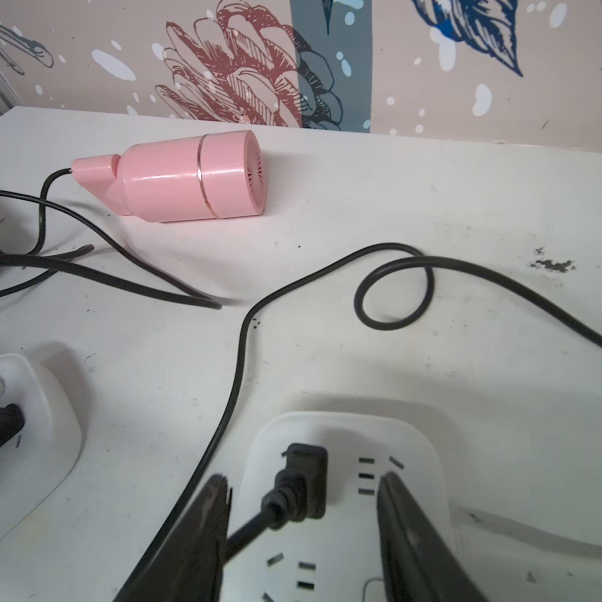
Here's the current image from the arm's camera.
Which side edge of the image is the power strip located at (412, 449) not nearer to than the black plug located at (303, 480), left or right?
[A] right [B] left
B
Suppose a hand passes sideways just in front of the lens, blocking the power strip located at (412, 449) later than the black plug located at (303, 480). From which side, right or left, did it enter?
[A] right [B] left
B
